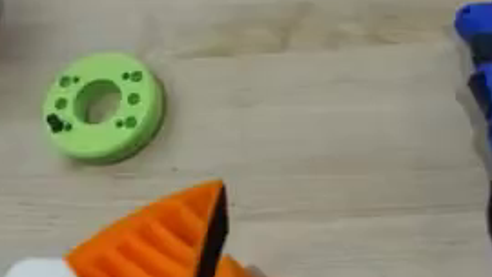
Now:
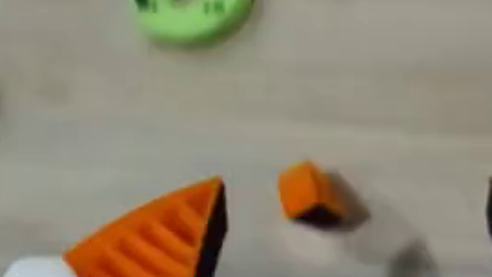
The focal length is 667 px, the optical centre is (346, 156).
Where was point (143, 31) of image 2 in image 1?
[58, 153]
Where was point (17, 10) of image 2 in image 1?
out of view
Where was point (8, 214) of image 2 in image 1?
out of view
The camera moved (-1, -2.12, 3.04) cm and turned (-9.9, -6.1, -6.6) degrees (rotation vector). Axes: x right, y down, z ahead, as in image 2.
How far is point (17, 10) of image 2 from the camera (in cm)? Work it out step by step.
Match in image 1: out of view, so can't triangulate
Estimated depth ≈ 51.8 cm
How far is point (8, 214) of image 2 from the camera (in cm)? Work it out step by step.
Match in image 1: out of view, so can't triangulate
Estimated depth ≈ 48.1 cm
